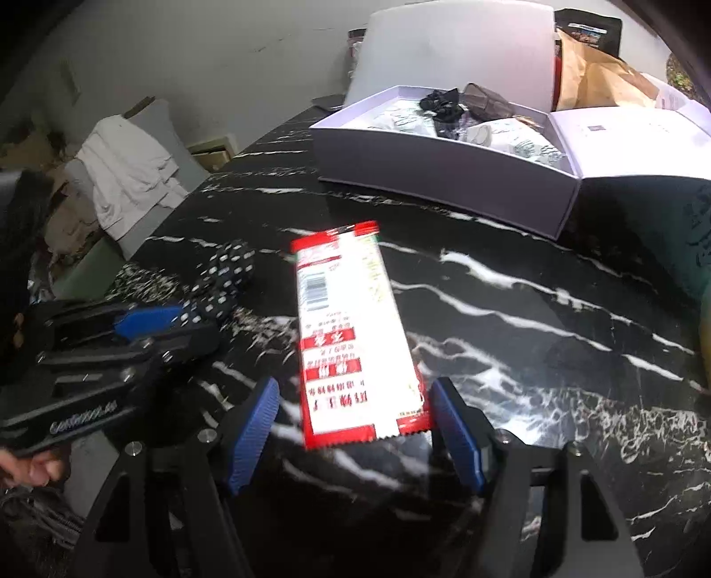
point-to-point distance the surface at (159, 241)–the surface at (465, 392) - 32.3 cm
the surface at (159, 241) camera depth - 24.6 cm
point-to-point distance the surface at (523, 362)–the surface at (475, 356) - 2.9 cm
